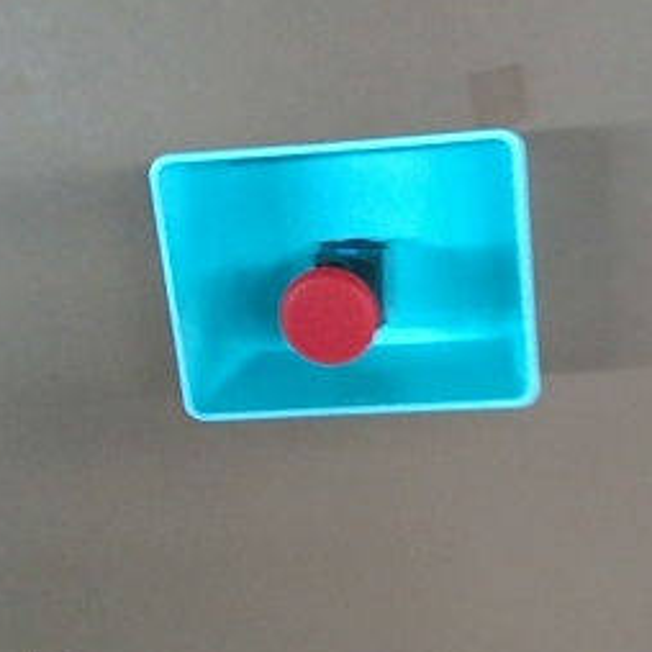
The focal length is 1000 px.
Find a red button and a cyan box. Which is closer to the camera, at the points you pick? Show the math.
Red button: at (332, 311), depth ~ 38.3 cm
Cyan box: at (245, 216), depth ~ 46.0 cm
Compare the depths: 38.3 < 46.0
Closer to the camera: red button
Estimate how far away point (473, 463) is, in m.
0.479
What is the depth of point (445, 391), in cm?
41.4
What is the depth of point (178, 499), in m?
0.498
